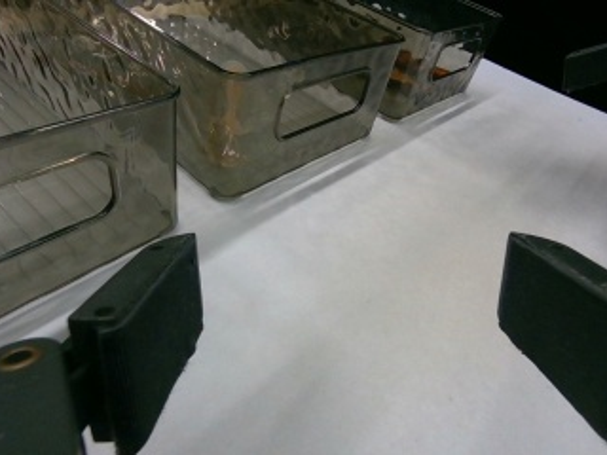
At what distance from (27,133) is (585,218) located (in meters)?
0.342

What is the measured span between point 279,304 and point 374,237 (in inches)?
3.00

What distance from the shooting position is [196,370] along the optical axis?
0.163 meters

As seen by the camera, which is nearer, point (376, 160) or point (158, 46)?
point (158, 46)

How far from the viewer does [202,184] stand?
9.63 inches

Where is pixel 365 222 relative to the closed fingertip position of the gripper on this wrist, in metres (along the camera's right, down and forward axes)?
(0.024, -0.010, 0.135)

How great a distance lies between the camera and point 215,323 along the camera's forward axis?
7.09 inches

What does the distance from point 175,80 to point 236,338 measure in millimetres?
133

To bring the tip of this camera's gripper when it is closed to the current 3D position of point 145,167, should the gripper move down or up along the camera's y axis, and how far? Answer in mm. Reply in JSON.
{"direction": "up", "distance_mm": 33}

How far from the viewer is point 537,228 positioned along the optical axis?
0.277 meters

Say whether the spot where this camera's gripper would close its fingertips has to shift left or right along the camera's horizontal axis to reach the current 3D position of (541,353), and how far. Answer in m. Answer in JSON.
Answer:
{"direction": "right", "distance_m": 0.035}

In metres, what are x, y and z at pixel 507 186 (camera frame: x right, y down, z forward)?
(0.157, -0.031, 0.310)

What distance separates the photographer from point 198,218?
225 mm

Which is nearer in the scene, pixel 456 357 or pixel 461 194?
pixel 456 357

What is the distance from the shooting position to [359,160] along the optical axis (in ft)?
0.975

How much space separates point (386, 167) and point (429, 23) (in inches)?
9.43

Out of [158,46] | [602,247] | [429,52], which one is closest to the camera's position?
[158,46]

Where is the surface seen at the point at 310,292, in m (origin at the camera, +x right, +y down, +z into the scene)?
(0.003, 0.032, 0.202)

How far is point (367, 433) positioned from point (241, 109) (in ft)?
0.499

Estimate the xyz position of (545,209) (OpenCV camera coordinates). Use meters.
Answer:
(0.179, -0.013, 0.297)

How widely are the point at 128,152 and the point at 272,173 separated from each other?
0.102 metres

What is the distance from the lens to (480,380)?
0.182 m

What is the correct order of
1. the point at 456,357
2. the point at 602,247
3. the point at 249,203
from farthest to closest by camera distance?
the point at 602,247, the point at 249,203, the point at 456,357

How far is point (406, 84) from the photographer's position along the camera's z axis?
32.9 cm

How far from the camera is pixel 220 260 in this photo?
0.678ft

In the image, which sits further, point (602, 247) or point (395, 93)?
point (395, 93)

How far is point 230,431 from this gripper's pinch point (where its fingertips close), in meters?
0.085
